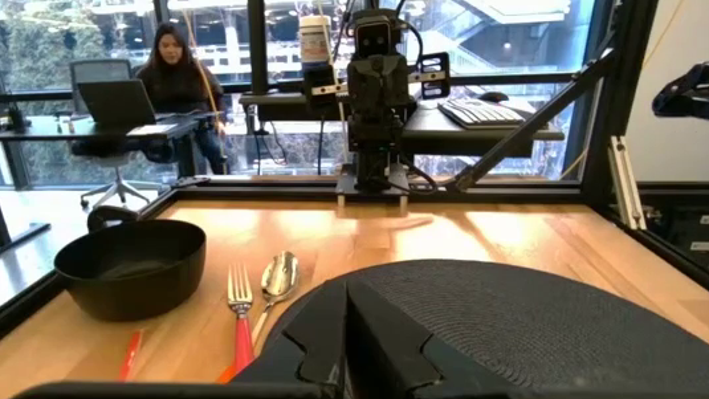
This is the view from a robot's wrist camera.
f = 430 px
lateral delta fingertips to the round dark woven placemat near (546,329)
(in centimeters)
From here, 22.1 cm right.
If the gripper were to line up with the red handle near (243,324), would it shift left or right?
For the red handle near (243,324), it's left.
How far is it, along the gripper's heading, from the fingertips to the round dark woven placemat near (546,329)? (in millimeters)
The round dark woven placemat near (546,329) is 245 mm ahead.
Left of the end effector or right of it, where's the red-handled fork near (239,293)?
Left.
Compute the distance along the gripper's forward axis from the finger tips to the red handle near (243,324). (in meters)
I'd say 0.270 m.
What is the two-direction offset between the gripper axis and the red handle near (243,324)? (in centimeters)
To center the red handle near (243,324) on the tool axis, the gripper moves 6.5 cm left and 18.0 cm down.
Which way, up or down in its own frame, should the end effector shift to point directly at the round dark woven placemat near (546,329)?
For pointing at the round dark woven placemat near (546,329), the required vertical shift in the gripper frame is down.
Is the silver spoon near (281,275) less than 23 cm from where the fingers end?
No.
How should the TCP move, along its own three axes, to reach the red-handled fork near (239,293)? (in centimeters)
Measured from the fingertips in the tool frame, the red-handled fork near (239,293) lies 7.8 cm left, 18.0 cm down and 33.2 cm forward.
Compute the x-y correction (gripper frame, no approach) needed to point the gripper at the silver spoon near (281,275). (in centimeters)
To center the silver spoon near (281,275) on the tool axis, the gripper moves 3.0 cm left and 16.7 cm down.
